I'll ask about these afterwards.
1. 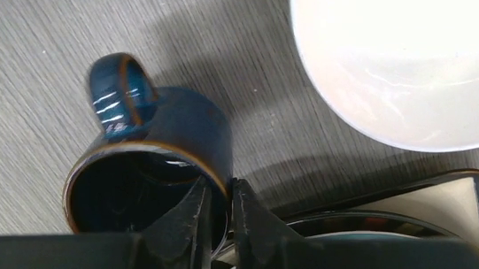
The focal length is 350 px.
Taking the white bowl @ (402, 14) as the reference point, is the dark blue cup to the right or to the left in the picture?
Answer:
left
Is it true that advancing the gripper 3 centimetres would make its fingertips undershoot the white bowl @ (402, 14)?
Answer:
yes
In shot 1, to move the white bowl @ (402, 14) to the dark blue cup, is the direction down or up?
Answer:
down
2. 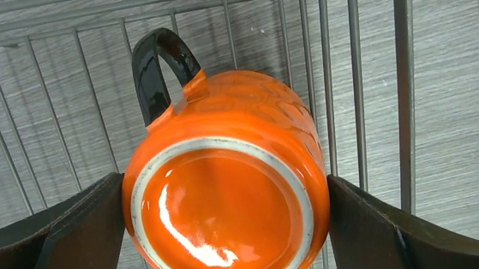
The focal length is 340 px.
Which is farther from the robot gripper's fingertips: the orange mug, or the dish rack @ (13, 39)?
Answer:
the dish rack
